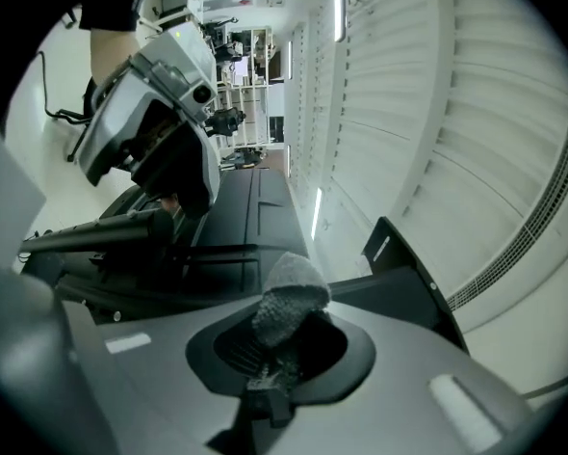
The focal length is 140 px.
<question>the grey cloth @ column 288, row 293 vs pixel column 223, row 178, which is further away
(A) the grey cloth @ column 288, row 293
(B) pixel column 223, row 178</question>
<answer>(B) pixel column 223, row 178</answer>
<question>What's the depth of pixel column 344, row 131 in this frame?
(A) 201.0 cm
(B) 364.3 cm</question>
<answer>(A) 201.0 cm</answer>
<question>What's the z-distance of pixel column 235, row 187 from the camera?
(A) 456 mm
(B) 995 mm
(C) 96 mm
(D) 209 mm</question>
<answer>(A) 456 mm</answer>
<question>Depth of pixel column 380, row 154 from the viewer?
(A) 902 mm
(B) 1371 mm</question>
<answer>(B) 1371 mm</answer>
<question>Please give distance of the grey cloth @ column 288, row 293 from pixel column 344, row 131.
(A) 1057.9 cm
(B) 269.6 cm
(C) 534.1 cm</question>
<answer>(B) 269.6 cm</answer>
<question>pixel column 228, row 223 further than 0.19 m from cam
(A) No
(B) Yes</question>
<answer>(B) Yes</answer>
